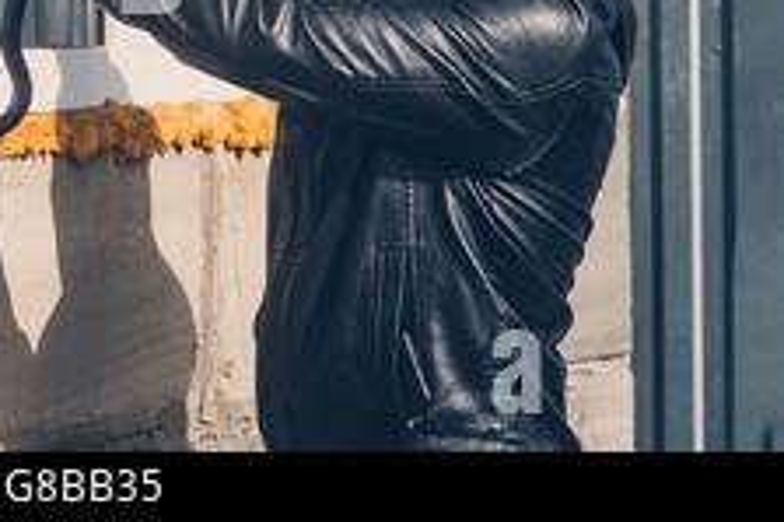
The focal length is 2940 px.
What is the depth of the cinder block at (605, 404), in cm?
760.5
